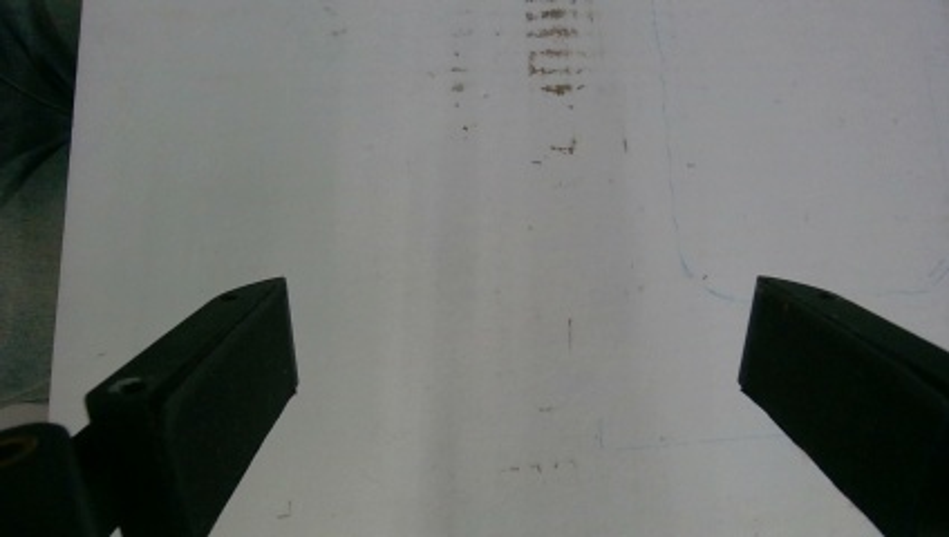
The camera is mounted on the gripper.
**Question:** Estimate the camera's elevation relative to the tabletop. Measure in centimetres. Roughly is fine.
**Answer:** 24

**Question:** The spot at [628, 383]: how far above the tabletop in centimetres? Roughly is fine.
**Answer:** 0

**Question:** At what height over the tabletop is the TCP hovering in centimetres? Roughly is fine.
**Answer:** 13

